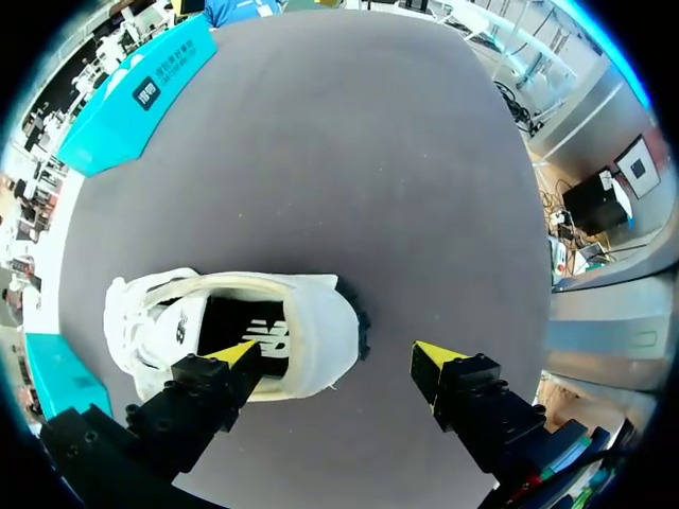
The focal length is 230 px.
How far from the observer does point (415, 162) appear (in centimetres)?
22.3

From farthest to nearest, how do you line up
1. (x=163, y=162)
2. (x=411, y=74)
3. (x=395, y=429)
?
1. (x=411, y=74)
2. (x=163, y=162)
3. (x=395, y=429)

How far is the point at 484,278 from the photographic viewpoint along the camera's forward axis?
197 mm

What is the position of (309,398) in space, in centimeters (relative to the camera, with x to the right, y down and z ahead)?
(-2.6, 12.9, 18.0)

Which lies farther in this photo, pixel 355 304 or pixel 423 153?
pixel 423 153

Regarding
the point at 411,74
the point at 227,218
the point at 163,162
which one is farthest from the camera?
the point at 411,74

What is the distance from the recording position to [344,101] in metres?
0.245

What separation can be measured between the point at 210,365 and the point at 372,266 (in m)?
0.160

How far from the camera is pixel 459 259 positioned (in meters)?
0.201

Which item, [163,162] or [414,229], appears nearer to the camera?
[414,229]

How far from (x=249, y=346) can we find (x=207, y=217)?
0.598 ft

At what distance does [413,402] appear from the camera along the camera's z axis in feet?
0.578

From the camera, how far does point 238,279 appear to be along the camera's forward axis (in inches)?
4.76

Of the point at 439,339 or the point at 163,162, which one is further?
the point at 163,162

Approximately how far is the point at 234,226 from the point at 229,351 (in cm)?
15.9

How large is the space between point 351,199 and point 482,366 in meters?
0.186

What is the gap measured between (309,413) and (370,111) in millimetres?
348

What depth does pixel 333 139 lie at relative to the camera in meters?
0.231

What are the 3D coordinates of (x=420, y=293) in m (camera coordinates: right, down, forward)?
(0.077, 0.031, 0.196)

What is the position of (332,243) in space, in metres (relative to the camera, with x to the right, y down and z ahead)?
(-0.004, -0.015, 0.207)

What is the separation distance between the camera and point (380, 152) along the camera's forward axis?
0.742 feet

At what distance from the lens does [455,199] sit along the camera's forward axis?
214mm

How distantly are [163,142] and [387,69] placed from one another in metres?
0.387
